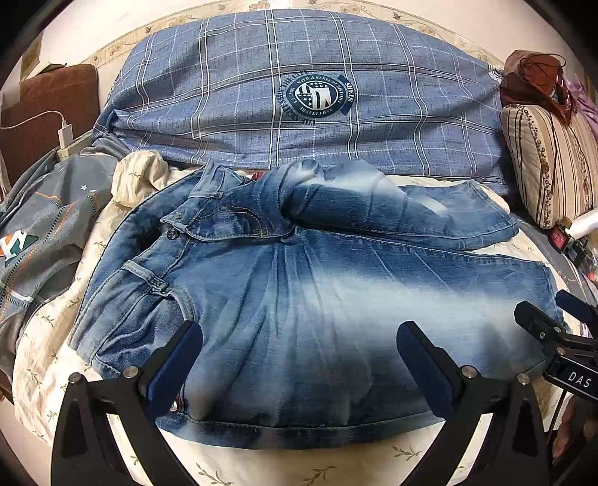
From the camera, how far is point (181, 291)? Reply in plain English.
Answer: Close to 0.168 meters.
At what distance from the camera does point (392, 331) appear? Reply in plain English.
Answer: The depth is 0.168 meters.
Seen from the camera, which is farther off, point (373, 274) or point (351, 177)? Reply in plain English.
Answer: It would be point (351, 177).
For my depth test, please say which of point (469, 183) and point (153, 225) is the farther object. Reply in plain English.
Answer: It's point (469, 183).
Tell me the distance between the camera and point (152, 343). Reply in plain English.
Answer: 0.134 meters or so.
Could you tell me how far apart point (152, 343) and point (153, 225) really are? Reply in plain English.
Answer: They're about 0.162 meters apart.
